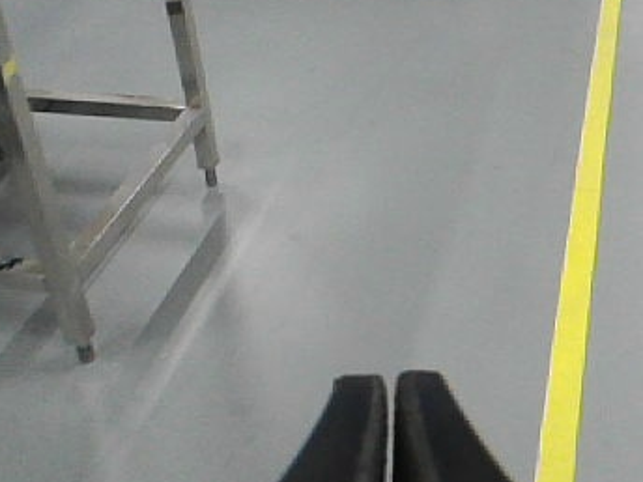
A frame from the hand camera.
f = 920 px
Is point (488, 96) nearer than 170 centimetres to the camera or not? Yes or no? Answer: no
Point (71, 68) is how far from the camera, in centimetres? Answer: The camera is 261.6 centimetres from point (71, 68).
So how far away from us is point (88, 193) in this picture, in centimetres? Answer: It's 208.5 centimetres away.
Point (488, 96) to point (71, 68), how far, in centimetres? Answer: Around 116.3 centimetres, point to point.
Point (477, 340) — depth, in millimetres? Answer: About 1582 millimetres from the camera.
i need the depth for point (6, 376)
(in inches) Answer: That's 63.5 inches.
